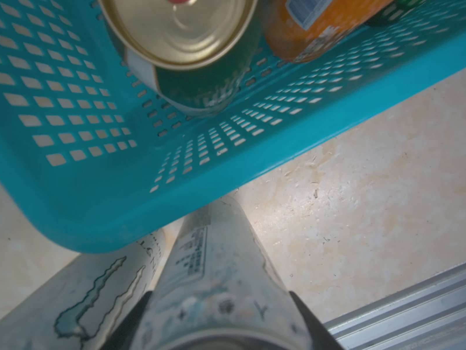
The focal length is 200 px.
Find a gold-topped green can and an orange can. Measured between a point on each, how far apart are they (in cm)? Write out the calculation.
Gold-topped green can: at (187, 45), depth: about 6.7 cm
Orange can: at (307, 26), depth: about 11.5 cm
Offset across the image: about 7.7 cm
Depth offset = 11.5 - 6.7 = 4.8 cm
Straight-line distance = sqrt(offset across the image^2 + depth offset^2) = sqrt(7.7^2 + 4.8^2) = 9.1 cm
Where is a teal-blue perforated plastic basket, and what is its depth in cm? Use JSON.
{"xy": [103, 163], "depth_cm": 13.0}
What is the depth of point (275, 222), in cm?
20.4
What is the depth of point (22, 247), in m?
0.209
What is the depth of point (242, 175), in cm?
8.8
